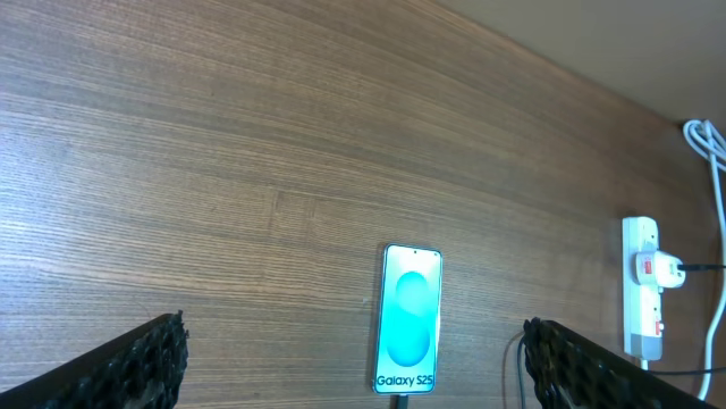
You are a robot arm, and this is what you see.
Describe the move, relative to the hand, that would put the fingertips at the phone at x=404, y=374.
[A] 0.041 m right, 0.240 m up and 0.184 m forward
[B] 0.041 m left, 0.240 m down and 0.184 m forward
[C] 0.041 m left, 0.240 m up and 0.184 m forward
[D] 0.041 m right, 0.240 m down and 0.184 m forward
[D] 0.041 m right, 0.240 m down and 0.184 m forward

